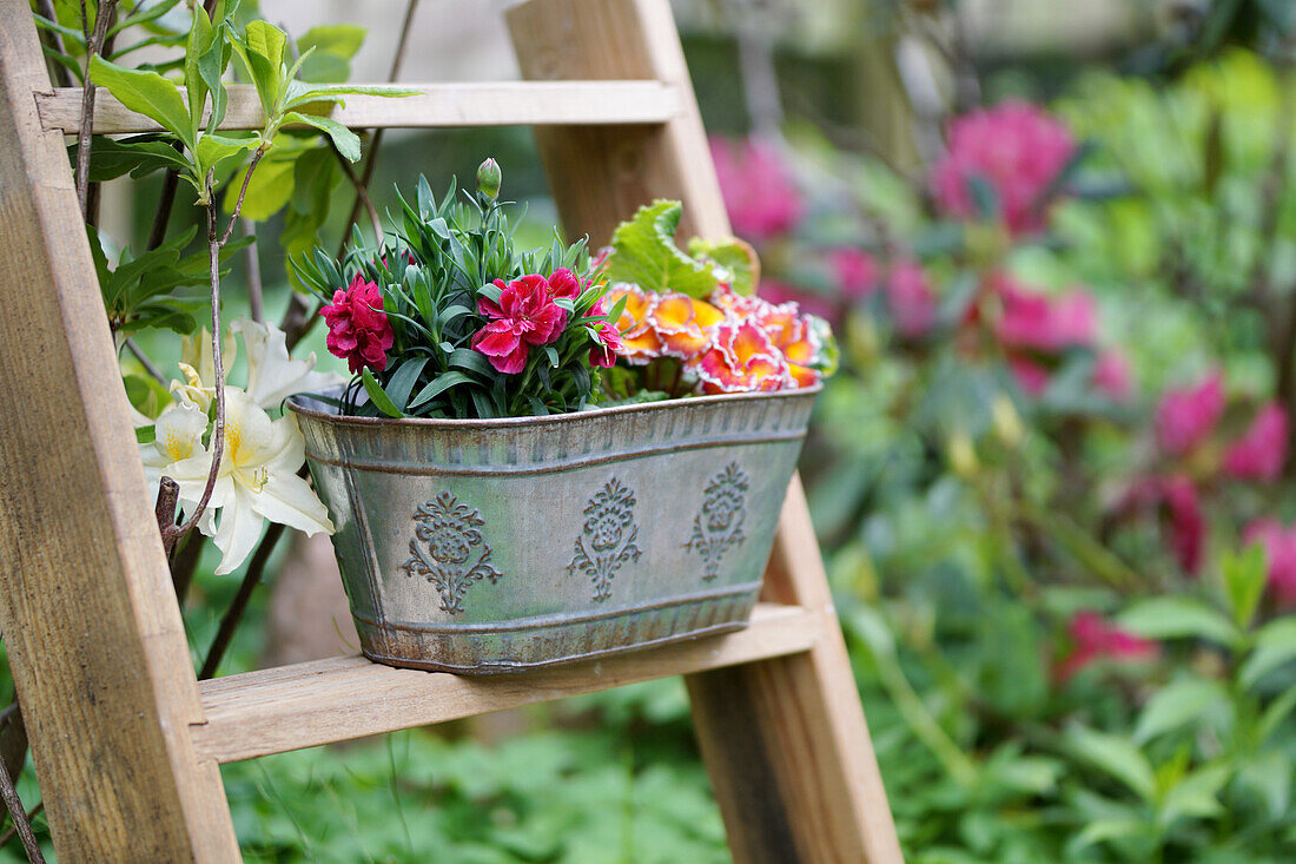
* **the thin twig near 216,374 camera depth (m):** 0.827
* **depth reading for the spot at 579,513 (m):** 0.865
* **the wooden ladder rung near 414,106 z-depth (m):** 0.914
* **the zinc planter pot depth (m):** 0.857
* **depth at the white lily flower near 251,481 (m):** 0.873
